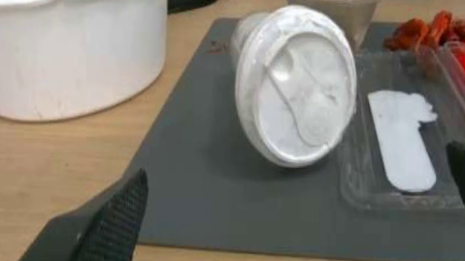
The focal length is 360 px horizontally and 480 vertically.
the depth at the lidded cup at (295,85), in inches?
9.6 in or so.
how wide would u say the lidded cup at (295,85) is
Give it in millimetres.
84 mm or so.
